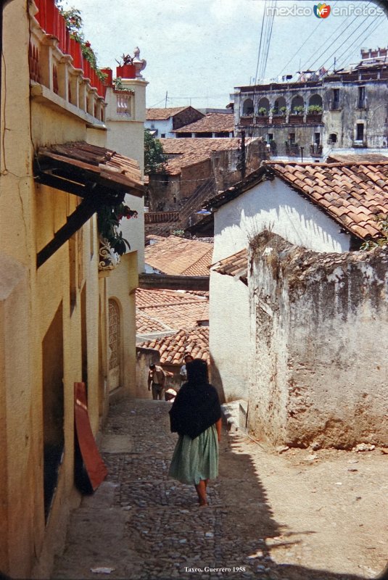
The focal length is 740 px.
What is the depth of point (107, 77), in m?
15.039
